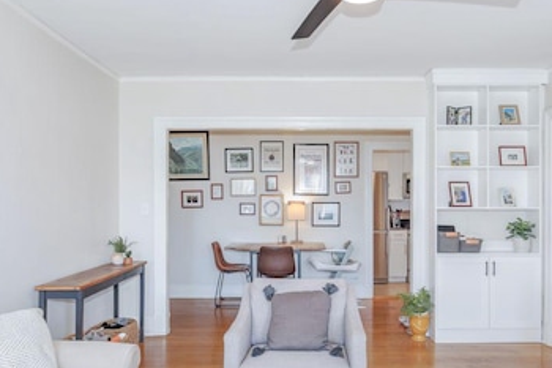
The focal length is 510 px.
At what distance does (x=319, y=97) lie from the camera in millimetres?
5093

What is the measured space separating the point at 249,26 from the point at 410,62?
5.44 feet

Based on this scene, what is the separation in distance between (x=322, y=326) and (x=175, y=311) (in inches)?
146

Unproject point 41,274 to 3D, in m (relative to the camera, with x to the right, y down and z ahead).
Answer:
(-1.61, 0.62, 3.46)

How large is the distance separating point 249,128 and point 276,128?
27 centimetres

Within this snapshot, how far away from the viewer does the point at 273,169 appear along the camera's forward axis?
7257 mm

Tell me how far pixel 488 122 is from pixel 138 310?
3868 millimetres

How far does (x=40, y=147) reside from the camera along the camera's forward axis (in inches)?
139

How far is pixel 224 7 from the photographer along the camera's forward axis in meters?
3.27

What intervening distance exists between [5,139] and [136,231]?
2.13 meters

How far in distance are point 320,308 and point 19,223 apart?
6.46 ft

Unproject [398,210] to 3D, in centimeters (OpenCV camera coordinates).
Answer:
(212, 48, 882)

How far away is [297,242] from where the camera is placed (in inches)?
275

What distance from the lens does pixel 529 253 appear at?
473 centimetres

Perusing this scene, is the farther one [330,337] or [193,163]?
[193,163]

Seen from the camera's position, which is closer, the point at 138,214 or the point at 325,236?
the point at 138,214

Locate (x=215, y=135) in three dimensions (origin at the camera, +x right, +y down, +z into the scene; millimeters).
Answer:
(-870, -684, 7337)

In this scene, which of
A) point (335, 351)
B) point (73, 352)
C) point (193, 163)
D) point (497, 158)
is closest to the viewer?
point (73, 352)

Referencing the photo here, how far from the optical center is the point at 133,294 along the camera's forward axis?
5.05 meters

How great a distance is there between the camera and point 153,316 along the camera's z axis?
5.06m

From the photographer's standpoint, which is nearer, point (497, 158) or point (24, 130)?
point (24, 130)

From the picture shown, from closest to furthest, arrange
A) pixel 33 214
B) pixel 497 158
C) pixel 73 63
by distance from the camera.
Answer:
pixel 33 214 → pixel 73 63 → pixel 497 158

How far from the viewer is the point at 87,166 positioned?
433 cm
